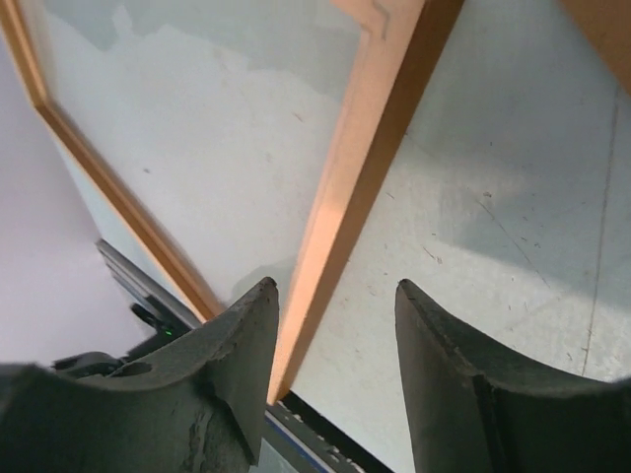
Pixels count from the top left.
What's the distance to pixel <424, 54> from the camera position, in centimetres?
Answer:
11.4
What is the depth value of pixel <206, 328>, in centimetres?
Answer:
9.9
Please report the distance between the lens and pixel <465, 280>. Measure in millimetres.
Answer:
153
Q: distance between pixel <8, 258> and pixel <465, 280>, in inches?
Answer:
29.0
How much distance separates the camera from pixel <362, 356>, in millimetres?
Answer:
239
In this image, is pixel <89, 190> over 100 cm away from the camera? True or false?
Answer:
false
